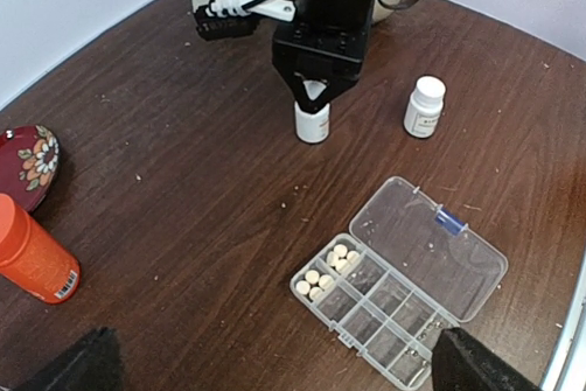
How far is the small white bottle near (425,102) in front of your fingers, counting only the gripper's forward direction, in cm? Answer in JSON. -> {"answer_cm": 27.8}
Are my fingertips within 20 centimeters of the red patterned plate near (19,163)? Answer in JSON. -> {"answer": false}
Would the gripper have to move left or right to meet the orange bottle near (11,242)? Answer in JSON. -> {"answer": "left"}
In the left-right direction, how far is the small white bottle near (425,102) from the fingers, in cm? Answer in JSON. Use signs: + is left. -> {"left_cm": -13.8}
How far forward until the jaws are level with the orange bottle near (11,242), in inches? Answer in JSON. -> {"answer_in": 4.7}
